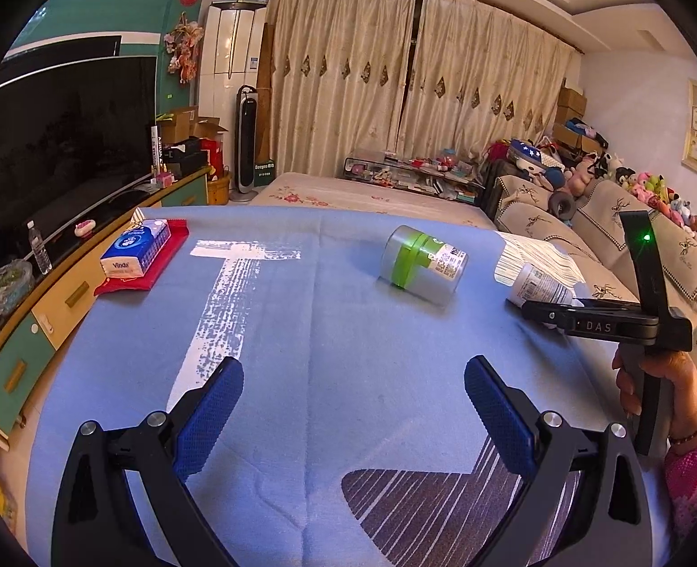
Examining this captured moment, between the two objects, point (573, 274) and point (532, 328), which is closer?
point (532, 328)

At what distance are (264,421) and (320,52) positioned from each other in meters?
2.767

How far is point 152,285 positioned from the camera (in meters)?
0.207

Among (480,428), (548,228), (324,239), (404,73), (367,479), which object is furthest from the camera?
(404,73)

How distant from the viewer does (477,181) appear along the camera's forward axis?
2.219 metres

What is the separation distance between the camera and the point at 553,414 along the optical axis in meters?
0.061

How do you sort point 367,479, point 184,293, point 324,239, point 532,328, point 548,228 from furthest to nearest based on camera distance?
1. point 548,228
2. point 324,239
3. point 532,328
4. point 184,293
5. point 367,479

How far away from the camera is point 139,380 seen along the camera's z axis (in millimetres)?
138

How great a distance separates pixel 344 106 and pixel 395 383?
2.625 m

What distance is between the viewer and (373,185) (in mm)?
2217

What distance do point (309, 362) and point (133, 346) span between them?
0.443 ft

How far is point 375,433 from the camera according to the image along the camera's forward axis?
143mm

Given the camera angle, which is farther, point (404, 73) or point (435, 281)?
point (404, 73)

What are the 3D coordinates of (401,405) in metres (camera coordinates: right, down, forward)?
(0.033, 0.076, 0.160)

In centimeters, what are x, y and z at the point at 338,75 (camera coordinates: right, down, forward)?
(-9.1, -186.9, 199.2)

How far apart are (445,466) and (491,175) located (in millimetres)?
2502

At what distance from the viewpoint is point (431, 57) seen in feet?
5.981

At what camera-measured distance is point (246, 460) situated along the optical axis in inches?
4.67

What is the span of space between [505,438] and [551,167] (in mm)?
2427

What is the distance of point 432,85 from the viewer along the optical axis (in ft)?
6.612

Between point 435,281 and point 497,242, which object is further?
point 497,242

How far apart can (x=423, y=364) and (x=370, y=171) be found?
7.750ft

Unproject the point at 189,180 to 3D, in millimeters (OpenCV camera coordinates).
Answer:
(-1045, -675, 1527)
